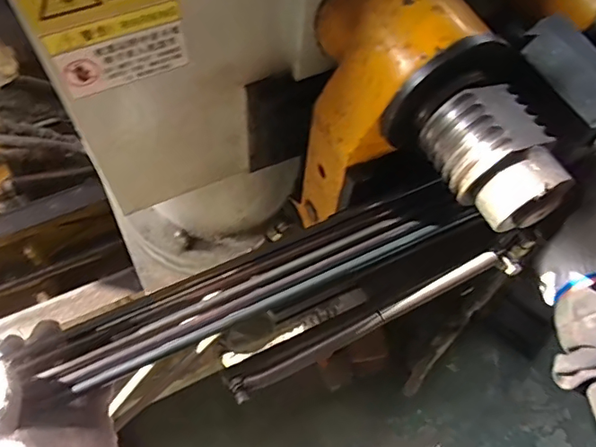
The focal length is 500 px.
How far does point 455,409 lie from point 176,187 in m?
1.16

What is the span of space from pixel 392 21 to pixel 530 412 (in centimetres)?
137.3

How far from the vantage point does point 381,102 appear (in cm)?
42.9

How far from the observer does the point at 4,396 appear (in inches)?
14.32

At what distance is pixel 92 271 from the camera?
101.8 centimetres

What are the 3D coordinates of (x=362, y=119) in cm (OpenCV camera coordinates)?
(5.7, -9.3, 45.2)

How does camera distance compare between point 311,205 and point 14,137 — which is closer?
point 311,205

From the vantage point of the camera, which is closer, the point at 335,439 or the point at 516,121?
the point at 516,121

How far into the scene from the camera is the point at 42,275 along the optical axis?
100.1 cm

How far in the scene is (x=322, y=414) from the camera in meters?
1.40

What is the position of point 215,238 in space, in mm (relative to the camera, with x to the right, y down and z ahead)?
(-144, 26, 883)

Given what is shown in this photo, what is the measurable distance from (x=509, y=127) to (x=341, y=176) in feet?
0.57

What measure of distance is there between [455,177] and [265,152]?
0.979ft

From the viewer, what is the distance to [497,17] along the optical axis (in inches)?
23.18

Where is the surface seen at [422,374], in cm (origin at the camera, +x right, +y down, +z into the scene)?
(32.3, 39.2, 131.0)

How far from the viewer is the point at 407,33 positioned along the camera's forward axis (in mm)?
421

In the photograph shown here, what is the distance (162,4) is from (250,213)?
450 millimetres

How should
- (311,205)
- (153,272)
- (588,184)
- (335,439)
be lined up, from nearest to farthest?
1. (588,184)
2. (311,205)
3. (153,272)
4. (335,439)

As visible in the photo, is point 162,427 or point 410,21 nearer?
point 410,21

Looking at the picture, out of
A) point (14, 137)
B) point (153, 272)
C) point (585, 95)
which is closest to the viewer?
point (585, 95)

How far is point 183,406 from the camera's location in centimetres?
139.0

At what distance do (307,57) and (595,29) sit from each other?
0.954 ft

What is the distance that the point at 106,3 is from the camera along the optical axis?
0.40m
